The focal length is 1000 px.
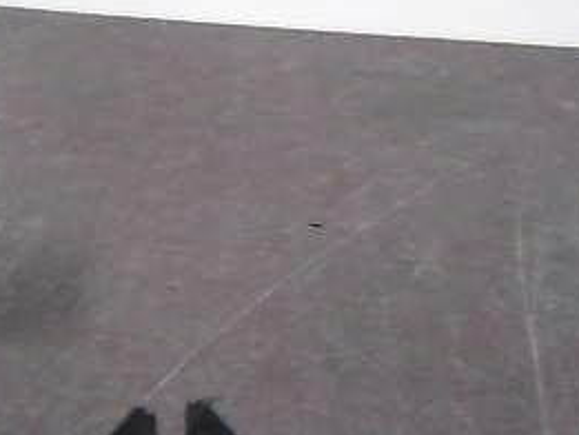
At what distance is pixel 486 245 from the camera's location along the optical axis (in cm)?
48.1

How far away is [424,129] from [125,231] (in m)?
0.221

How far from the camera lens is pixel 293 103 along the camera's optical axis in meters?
0.608

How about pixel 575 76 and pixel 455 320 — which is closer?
pixel 455 320

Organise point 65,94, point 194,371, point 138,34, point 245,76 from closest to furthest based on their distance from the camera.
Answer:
point 194,371, point 65,94, point 245,76, point 138,34

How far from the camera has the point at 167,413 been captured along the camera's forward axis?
0.343m

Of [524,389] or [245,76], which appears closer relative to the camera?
[524,389]

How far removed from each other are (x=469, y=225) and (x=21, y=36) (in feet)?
1.099

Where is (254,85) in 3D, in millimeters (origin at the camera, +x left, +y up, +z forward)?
(22, 83, 627)

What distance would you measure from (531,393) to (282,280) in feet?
0.355

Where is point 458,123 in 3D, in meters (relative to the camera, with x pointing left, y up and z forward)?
(-0.099, 0.056, 0.609)

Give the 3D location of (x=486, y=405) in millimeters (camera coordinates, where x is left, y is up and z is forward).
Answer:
(-71, -68, 375)

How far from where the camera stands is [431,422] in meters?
0.362

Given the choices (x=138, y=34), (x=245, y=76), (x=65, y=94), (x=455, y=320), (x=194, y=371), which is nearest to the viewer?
(x=194, y=371)

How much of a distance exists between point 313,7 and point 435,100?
14.1cm

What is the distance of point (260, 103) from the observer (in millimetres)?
602

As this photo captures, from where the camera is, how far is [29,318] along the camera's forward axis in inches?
14.96

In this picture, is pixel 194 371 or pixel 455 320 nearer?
pixel 194 371

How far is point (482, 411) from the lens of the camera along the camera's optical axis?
1.217ft

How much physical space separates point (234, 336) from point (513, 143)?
0.269 m

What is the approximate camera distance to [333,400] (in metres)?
0.363

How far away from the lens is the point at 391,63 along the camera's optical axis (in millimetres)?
695

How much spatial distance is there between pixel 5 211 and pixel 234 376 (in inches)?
5.89
